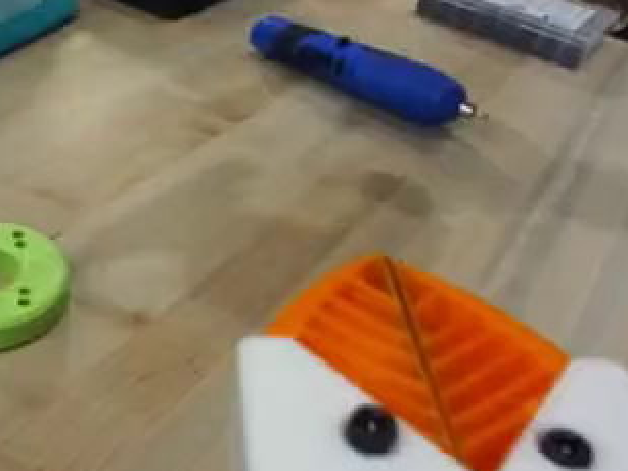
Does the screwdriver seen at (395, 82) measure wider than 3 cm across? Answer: yes
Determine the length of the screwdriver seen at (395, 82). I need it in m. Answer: 0.210
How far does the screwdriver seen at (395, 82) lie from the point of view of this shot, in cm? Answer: 61.6
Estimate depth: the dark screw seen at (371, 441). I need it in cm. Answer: 11.3
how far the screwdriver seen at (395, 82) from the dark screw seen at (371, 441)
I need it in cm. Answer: 54.8
